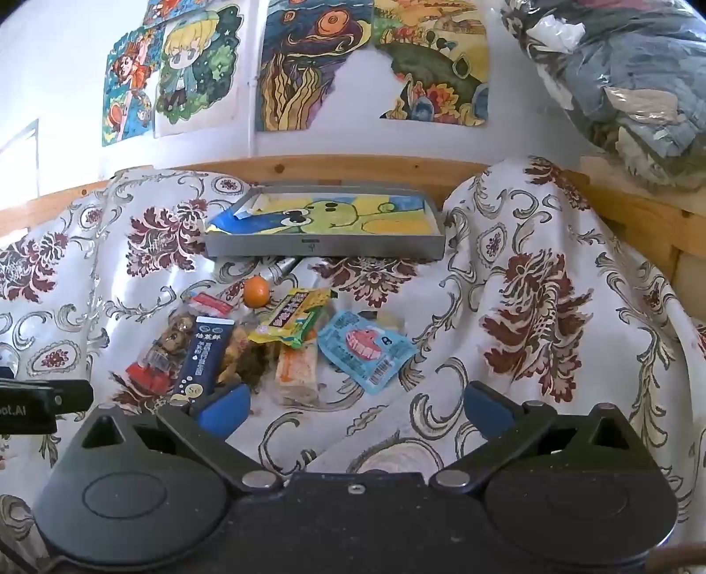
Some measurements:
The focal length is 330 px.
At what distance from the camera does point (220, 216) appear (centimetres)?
49.3 centimetres.

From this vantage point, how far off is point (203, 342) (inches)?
12.3 inches.

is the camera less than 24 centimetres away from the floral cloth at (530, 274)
No.

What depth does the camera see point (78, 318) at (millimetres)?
325 millimetres.

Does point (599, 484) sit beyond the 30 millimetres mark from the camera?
Yes.

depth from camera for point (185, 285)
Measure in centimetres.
42.7 centimetres.

